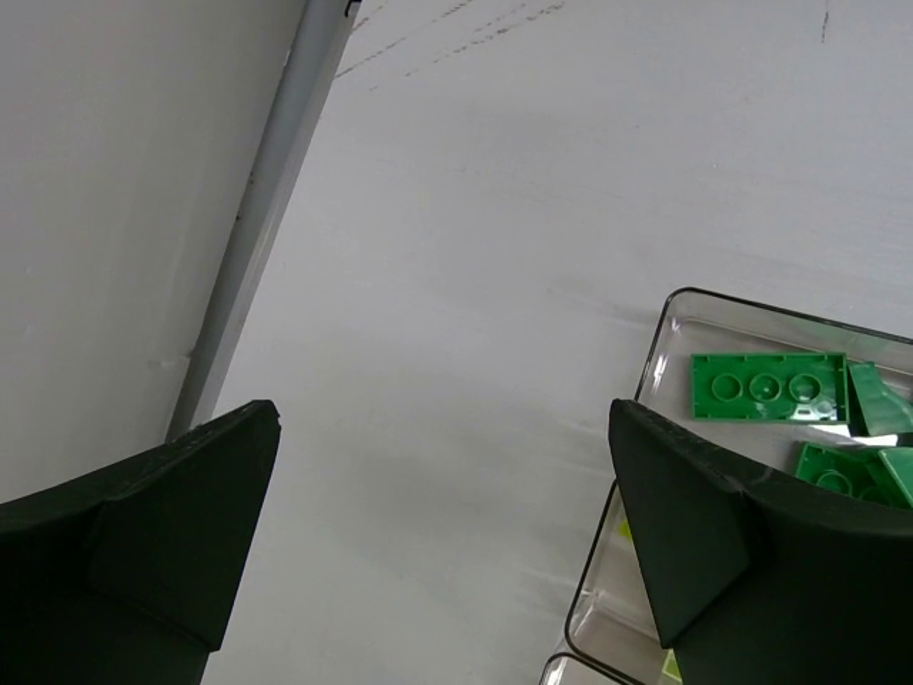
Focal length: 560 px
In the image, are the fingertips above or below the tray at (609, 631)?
In the image, the fingertips are above the tray at (609, 631).
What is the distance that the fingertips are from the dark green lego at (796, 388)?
The gap is 0.184 m.
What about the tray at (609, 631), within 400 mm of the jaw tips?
yes
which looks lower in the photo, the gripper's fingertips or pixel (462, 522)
Pixel (462, 522) is lower in the photo.
